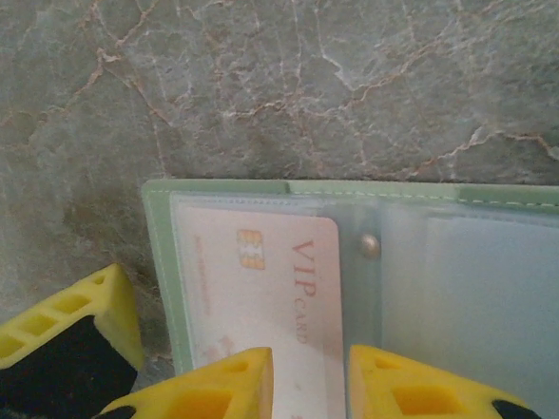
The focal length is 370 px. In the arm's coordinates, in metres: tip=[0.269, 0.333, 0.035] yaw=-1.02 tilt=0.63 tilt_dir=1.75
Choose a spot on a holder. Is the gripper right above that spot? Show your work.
Holder: pixel (159, 255)
Spot straight below the gripper: (332, 341)
Gap right in the picture ≈ -0.078 m
Gap up in the picture ≈ 0.010 m
Picture right, in the arm's axes = (cos(yaw), sin(yaw)) = (cos(-1.02), sin(-1.02)) = (0.523, -0.852)
Picture up, in the arm's axes = (-sin(yaw), cos(yaw)) = (0.852, 0.523)
Move = gap right * picture right + gap up * picture up = -0.078 * (0.523, -0.852) + 0.010 * (0.852, 0.523) = (-0.032, 0.072) m
New position = tip + move = (0.269, 0.333) + (-0.032, 0.072) = (0.237, 0.405) m
Distance to move = sqrt((-0.032)^2 + 0.072^2) = 0.079 m
Lined up (within 0.02 m)? 0.079 >= 0.02, so no
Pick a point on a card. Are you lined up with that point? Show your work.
Card: pixel (276, 273)
Spot straight below the gripper: (332, 341)
Gap right in the picture ≈ -0.018 m
Gap up in the picture ≈ 0.017 m
Picture right, in the arm's axes = (cos(yaw), sin(yaw)) = (cos(-1.02), sin(-1.02)) = (0.523, -0.852)
Picture up, in the arm's axes = (-sin(yaw), cos(yaw)) = (0.852, 0.523)
Move = gap right * picture right + gap up * picture up = -0.018 * (0.523, -0.852) + 0.017 * (0.852, 0.523) = (0.005, 0.024) m
New position = tip + move = (0.269, 0.333) + (0.005, 0.024) = (0.274, 0.357) m
Distance to move = sqrt(0.005^2 + 0.024^2) = 0.025 m
Lined up (within 0.02 m)? 0.025 >= 0.02, so no
